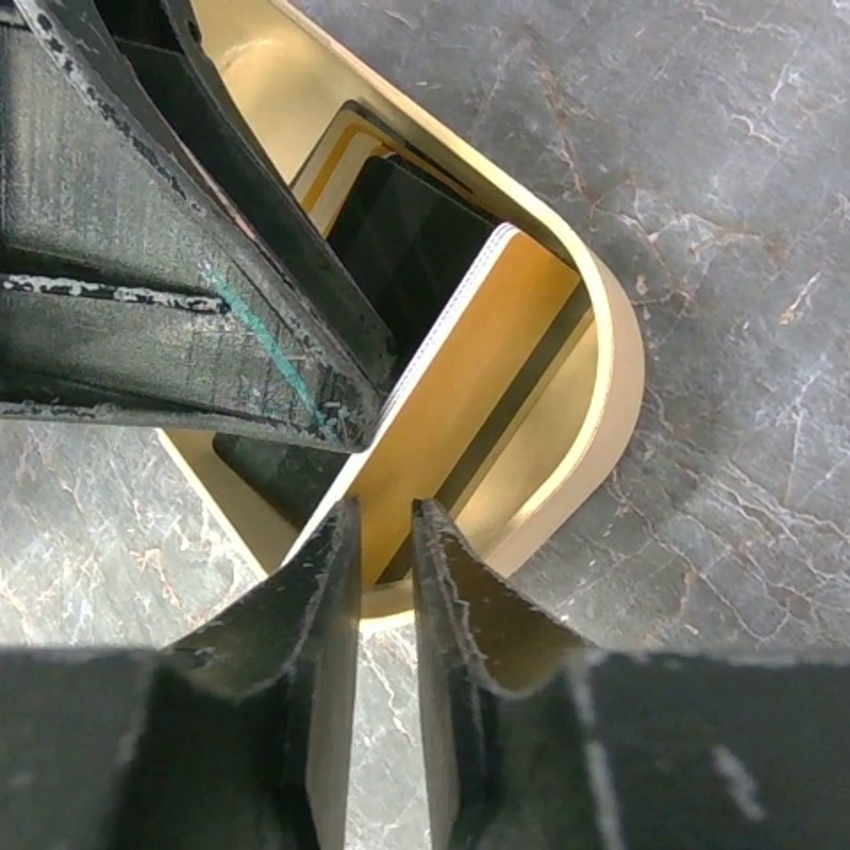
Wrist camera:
Q1. To grab the tan oval tray at x=294, y=75, do I steer left or right?
A. right B. left
A1. B

Q2. Looking down the gripper's axis, how far ahead of the tips is the tan oval tray at x=294, y=75?
A. 15 mm B. 32 mm C. 68 mm D. 145 mm
A2. D

